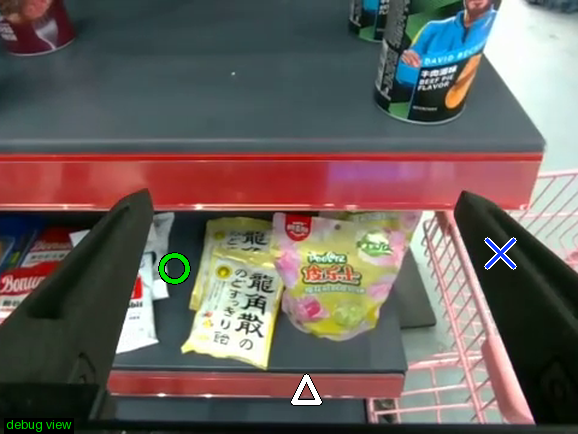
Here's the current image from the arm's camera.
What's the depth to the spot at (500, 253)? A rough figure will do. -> 10 centimeters
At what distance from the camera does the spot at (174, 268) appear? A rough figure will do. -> 69 centimeters
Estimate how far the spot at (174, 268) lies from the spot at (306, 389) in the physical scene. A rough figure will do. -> 30 centimeters
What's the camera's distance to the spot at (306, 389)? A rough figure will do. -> 60 centimeters
